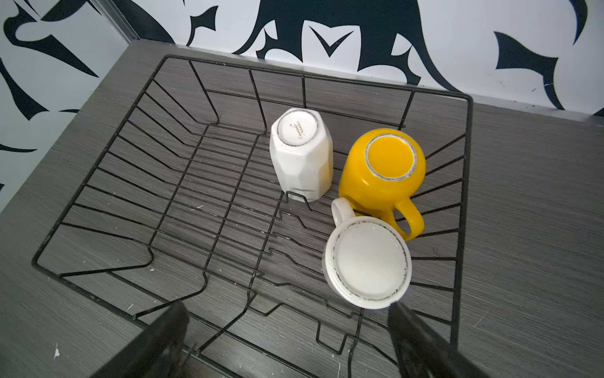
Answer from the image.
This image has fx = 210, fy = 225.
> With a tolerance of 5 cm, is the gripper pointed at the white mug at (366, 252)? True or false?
False.
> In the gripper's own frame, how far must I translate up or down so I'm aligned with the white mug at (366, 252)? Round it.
6 cm down.
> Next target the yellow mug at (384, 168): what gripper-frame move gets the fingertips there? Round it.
10 cm to the right; 1 cm up; 14 cm forward.
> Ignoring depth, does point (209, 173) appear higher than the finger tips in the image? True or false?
True.
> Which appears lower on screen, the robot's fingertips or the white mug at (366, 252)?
The robot's fingertips.
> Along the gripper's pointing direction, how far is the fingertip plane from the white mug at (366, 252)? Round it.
10 cm.
